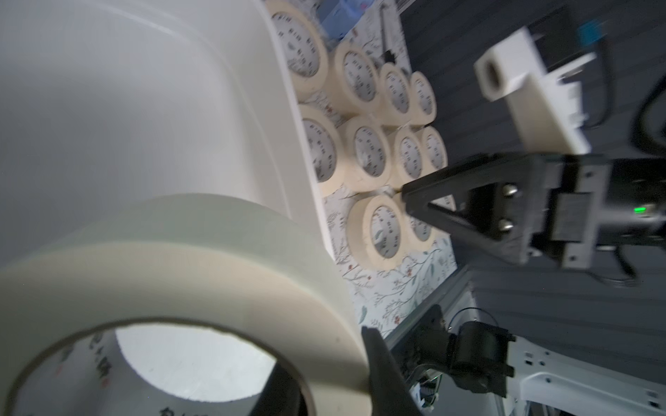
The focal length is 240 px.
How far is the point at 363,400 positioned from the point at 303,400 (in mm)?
19

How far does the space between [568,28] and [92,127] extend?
0.361m

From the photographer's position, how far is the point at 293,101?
0.227 metres

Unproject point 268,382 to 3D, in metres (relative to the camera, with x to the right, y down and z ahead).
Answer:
(-0.018, 0.046, 0.067)

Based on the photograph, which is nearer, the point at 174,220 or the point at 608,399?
the point at 174,220

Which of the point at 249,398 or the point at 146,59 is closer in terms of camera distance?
the point at 249,398

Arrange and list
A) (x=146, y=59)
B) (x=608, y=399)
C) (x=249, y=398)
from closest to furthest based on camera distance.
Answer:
(x=249, y=398)
(x=146, y=59)
(x=608, y=399)

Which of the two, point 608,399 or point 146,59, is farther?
point 608,399

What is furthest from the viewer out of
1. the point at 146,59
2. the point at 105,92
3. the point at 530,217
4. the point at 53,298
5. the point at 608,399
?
the point at 608,399

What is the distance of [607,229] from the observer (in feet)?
0.474

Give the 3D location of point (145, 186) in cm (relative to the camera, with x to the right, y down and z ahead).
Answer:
(-16.8, -1.8, 21.1)

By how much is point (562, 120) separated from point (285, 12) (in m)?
0.335

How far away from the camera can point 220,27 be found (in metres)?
0.228

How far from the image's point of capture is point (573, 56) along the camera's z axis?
156 mm

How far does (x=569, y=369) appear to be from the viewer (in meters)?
0.312

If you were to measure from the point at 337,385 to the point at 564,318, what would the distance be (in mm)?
789

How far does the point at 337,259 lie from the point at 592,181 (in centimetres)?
27.4

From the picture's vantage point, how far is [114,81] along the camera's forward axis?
20.7 cm

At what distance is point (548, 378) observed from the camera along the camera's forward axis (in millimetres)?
313

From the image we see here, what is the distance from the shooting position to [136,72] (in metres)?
0.219

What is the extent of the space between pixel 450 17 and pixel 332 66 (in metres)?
0.493

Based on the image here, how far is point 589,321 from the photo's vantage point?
0.548 m

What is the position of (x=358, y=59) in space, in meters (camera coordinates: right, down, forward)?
(0.044, -0.242, 0.411)
